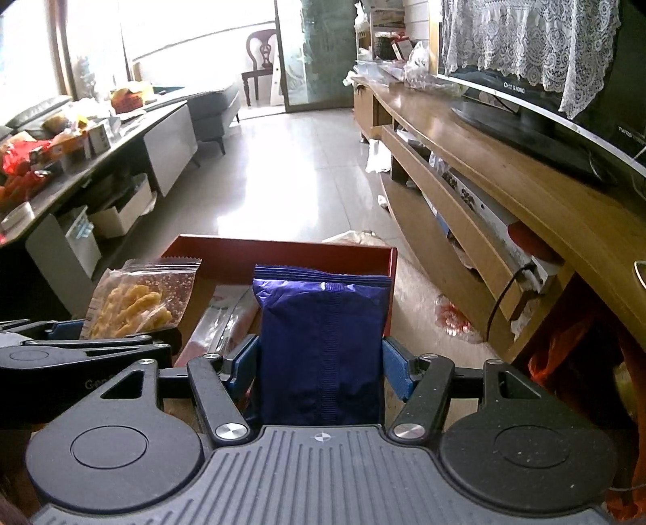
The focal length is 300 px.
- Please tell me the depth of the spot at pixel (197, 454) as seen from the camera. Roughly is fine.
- roughly 2in
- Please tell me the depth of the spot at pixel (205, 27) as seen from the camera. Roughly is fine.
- roughly 95in
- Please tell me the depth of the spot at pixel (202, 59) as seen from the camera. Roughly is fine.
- roughly 104in
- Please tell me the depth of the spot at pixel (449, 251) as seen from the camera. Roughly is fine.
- roughly 25in
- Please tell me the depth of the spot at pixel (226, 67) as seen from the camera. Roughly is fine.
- roughly 110in
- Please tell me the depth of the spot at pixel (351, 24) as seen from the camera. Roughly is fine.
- roughly 77in
